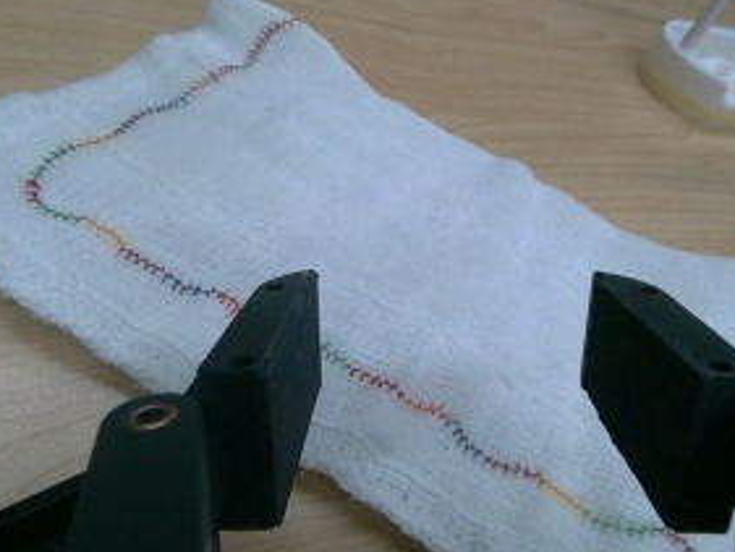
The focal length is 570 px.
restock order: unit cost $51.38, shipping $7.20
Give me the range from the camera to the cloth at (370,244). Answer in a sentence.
The cloth at (370,244) is at a depth of 0.182 metres.
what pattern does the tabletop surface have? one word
woodgrain
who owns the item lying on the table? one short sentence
The photo can't tell me who owns it.
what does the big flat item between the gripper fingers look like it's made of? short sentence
It looks like a soft woven fabric, probably cotton.
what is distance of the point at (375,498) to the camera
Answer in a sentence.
The distance from the camera to the point at (375,498) is 0.134 metres.
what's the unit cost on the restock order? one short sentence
The unit cost is $51.38.
